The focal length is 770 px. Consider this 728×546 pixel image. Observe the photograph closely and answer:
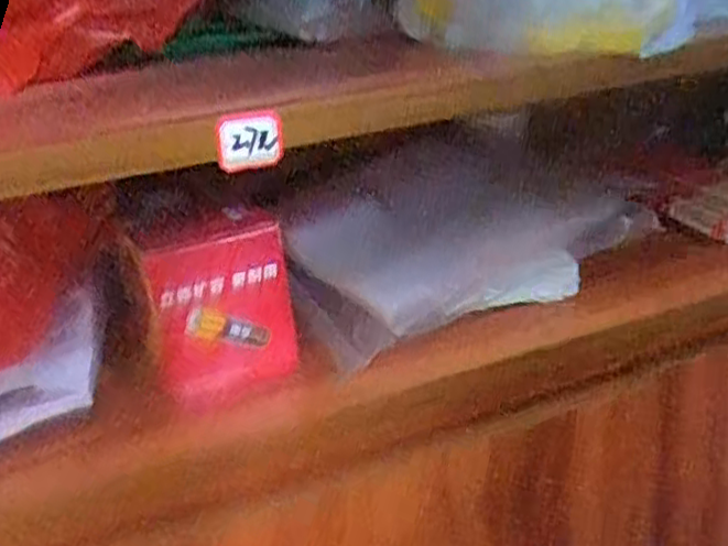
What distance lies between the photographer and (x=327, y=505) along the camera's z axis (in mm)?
423

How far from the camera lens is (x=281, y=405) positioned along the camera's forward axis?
0.42m

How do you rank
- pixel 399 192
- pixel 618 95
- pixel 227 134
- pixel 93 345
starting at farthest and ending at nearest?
pixel 399 192
pixel 618 95
pixel 93 345
pixel 227 134

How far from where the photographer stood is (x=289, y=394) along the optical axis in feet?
1.39

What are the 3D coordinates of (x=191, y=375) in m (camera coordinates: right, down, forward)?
(-0.091, 0.054, 0.407)

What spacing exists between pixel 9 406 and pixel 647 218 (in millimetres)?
404

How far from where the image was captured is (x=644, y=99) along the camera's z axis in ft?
1.57

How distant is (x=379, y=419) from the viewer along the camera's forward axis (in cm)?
42.8

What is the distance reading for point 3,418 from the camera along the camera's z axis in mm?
378

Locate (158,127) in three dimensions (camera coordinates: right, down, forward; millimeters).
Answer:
(-85, -61, 320)

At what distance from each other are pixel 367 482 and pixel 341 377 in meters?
0.06

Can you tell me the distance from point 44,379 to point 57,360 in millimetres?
14

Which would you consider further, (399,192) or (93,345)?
(399,192)

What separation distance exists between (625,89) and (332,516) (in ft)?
0.98

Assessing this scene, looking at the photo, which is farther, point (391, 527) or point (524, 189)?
point (524, 189)

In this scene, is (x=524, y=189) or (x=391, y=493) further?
(x=524, y=189)

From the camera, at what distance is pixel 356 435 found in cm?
42.7

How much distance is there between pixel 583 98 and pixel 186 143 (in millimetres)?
261

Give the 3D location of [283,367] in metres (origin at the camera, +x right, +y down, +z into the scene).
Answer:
(-0.044, 0.051, 0.421)

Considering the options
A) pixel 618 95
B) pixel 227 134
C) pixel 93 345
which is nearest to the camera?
pixel 227 134

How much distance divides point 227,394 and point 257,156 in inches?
5.55

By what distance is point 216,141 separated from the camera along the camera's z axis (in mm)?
329

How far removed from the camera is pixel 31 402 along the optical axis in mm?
381
